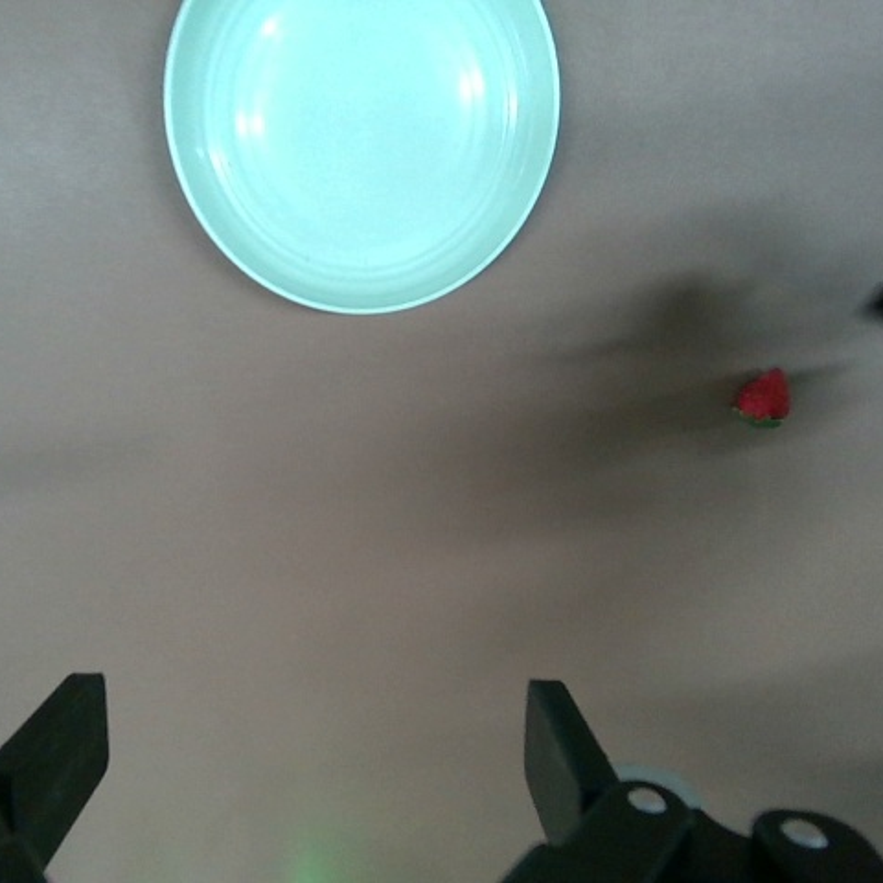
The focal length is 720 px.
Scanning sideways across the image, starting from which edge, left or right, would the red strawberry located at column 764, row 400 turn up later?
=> Left.
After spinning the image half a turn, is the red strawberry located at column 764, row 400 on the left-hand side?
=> Yes.
